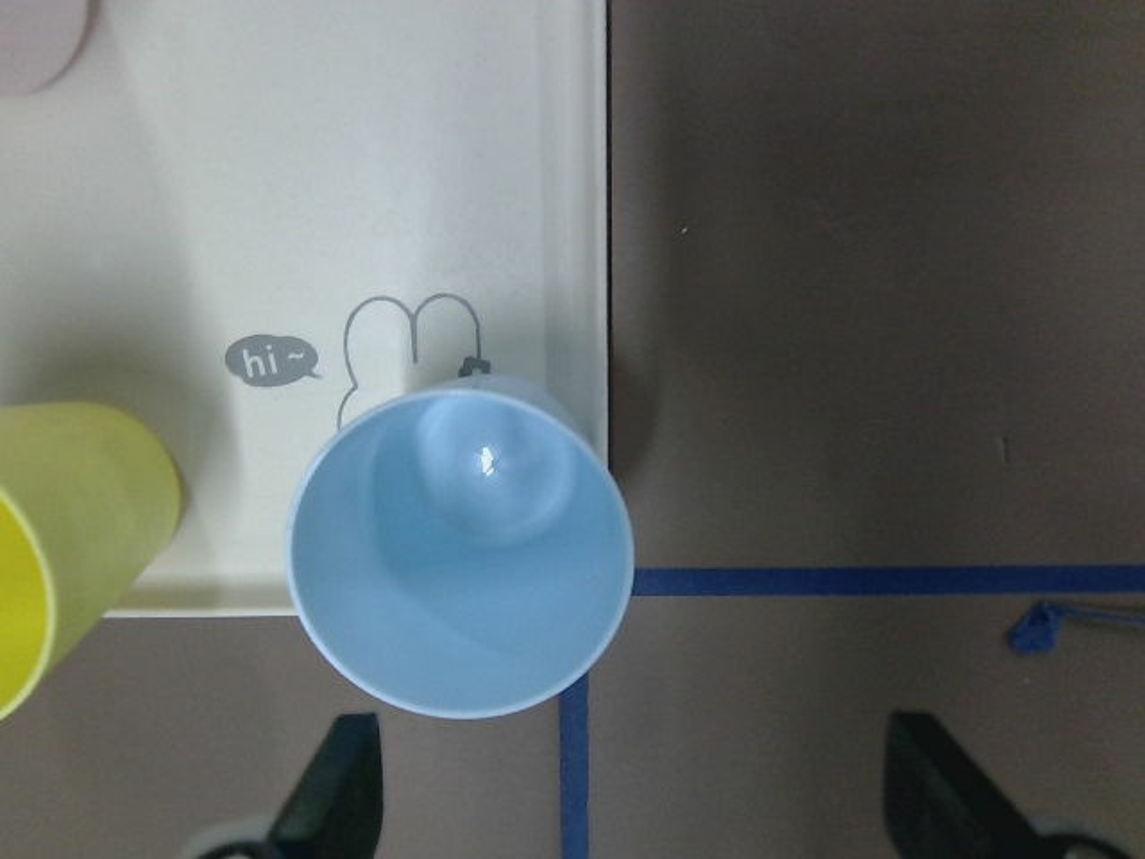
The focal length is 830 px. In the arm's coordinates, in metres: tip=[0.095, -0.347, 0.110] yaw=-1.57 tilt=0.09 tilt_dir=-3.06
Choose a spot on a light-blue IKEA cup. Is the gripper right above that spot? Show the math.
Light-blue IKEA cup: pixel (458, 532)
Where the gripper would land: (614, 539)
Offset right in the picture ≈ -0.050 m
Offset up in the picture ≈ 0.006 m
Picture right, in the arm's axes = (cos(yaw), sin(yaw)) = (cos(-1.57), sin(-1.57)) = (0.001, -1.000)
Picture up, in the arm's axes = (-sin(yaw), cos(yaw)) = (1.000, 0.001)
Move = offset right × picture right + offset up × picture up = -0.050 × (0.001, -1.000) + 0.006 × (1.000, 0.001) = (0.006, 0.050) m
Goal = tip + move = (0.095, -0.347) + (0.006, 0.050) = (0.101, -0.297) m
Length of the move = √(0.006² + 0.050²) = 0.050 m
Lined up (within 0.02 m)? 0.050 ≥ 0.02, so no
